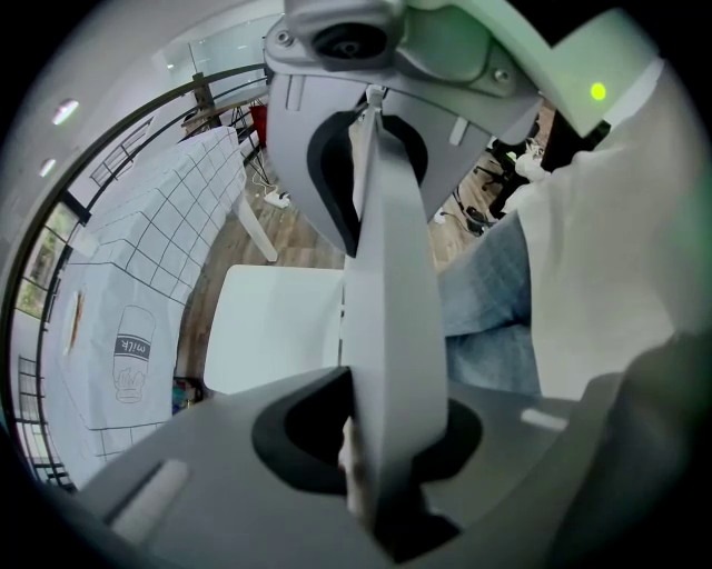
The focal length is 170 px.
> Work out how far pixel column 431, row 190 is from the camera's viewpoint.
approximately 0.076 metres
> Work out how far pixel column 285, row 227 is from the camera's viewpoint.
approximately 1.055 metres
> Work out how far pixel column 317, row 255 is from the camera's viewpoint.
approximately 0.990 metres
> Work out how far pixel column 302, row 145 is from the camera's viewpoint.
approximately 0.058 metres
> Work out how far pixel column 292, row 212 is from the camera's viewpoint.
approximately 1.108 metres
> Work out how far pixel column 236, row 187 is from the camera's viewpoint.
approximately 0.455 metres
